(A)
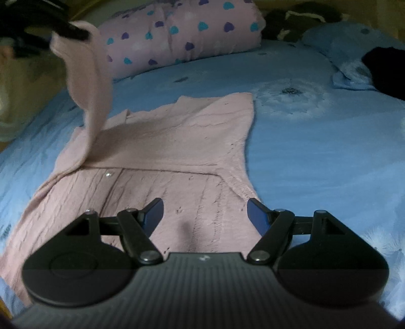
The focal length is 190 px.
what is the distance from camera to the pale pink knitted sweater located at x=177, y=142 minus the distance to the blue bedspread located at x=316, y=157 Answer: 8.2 cm
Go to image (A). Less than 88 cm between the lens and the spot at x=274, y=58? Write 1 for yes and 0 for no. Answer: 1
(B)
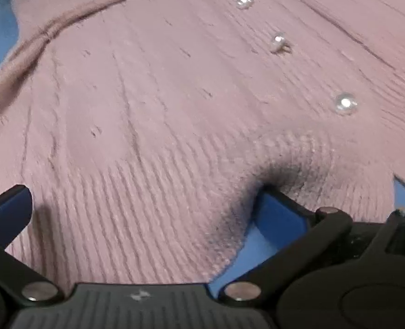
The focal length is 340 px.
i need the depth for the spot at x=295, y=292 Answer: 6.5 cm
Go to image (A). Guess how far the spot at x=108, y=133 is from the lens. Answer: 37.8 cm
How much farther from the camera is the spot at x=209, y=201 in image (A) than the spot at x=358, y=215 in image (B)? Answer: 7.0 cm
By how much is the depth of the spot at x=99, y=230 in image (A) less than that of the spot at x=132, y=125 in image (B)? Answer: 11.3 cm
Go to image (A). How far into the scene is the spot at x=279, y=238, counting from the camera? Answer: 6.7 cm
